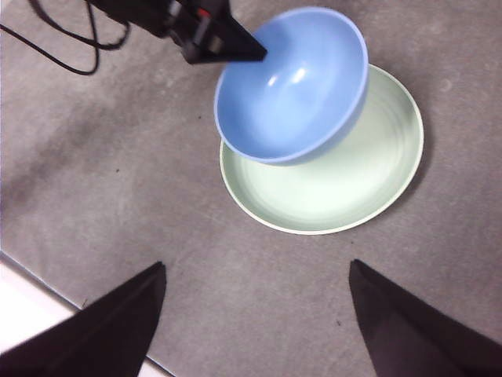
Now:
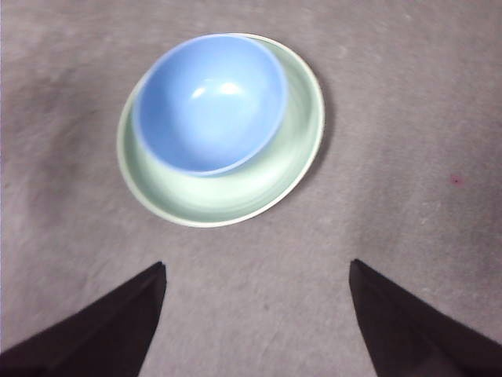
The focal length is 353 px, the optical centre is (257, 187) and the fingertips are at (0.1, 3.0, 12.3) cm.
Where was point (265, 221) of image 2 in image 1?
[347, 239]
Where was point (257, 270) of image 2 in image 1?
[334, 285]
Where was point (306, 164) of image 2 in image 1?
[399, 190]
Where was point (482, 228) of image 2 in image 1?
out of view
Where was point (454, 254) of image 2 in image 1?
out of view
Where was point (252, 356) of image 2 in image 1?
[319, 366]
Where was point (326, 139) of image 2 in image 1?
[421, 170]
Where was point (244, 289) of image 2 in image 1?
[318, 301]
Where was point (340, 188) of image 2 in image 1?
[430, 219]
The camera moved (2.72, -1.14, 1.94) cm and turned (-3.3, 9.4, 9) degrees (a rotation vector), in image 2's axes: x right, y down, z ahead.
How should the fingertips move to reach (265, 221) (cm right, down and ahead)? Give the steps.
Same point in image 1: (347, 239)
Lens distortion: small
With the camera's turn undone = (347, 239) rotated by (3.3, -9.4, -9) degrees = (292, 207)
Shift in x = 292 − 265 = 27 px
Pixels from centre = 292 − 257 = 35 px
Depth = (focal length × move right − pixels from centre × move ahead) / shift = (353 × 2.72 − 35 × 1.94) / 27 = (960.16 − 67.9) / 27 = 892.26 / 27 = 33.0 cm
Right of the camera = (x − centre x) × depth / focal length = (265 − 257) × 33.0 / 353 = 0.7 cm
Down from the camera = (y − centre y) × depth / focal length = (221 − 187) × 33.0 / 353 = 3.2 cm
Offset = (right, down, depth) − fingertips = (0.7, 3.2, 33.0) − (0.1, 3.0, 12.3) = (0.6, 0.2, 20.7) cm
Between the fingers? no
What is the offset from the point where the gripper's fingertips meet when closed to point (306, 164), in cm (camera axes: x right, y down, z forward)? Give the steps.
Same point in image 1: (399, 190)
Lens distortion: small
With the camera's turn undone = (399, 190) rotated by (3.3, -9.4, -9) degrees = (333, 153)
Shift in x = 333 − 306 = 27 px
Pixels from centre = 333 − 257 = 76 px
Depth = (focal length × move right − pixels from centre × move ahead) / shift = (353 × 2.72 − 76 × 1.94) / 27 = (960.16 − 147.44) / 27 = 812.72 / 27 = 30.1 cm
Right of the camera = (x − centre x) × depth / focal length = (306 − 257) × 30.1 / 353 = 4.2 cm
Down from the camera = (y − centre y) × depth / focal length = (164 − 187) × 30.1 / 353 = -2.0 cm
Offset = (right, down, depth) − fingertips = (4.2, -2.0, 30.1) − (0.1, 3.0, 12.3) = (4.1, -5.0, 17.8) cm
Between the fingers? no
